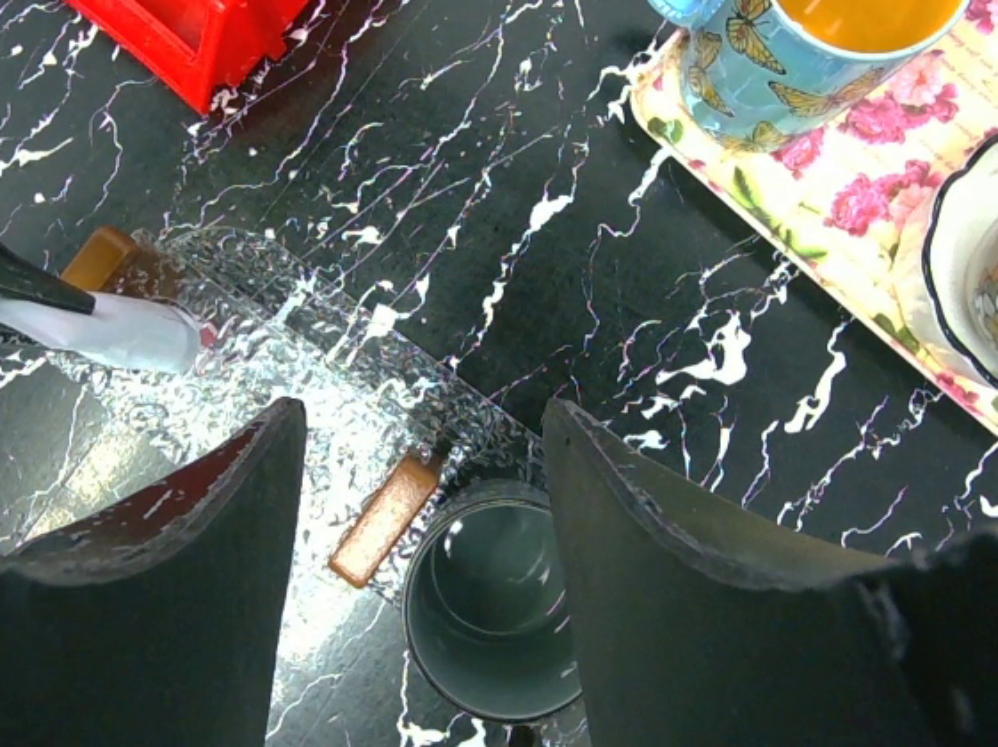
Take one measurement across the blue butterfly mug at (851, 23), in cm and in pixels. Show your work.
Physical size ≈ 13.0 cm
Edges: (673, 23), (954, 23)
Apparent size = 954 - 673 = 281 px
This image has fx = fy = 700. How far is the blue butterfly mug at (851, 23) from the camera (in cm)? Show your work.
Depth = focal length × physical size / apparent size = 700 × 13.0 / 281 = 32.4 cm
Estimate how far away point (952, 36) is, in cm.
38.5
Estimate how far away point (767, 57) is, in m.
0.295
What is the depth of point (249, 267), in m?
0.390
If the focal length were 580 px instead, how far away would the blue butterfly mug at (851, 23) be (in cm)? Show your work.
Depth = focal length × physical size / apparent size = 580 × 13.0 / 281 = 26.8 cm
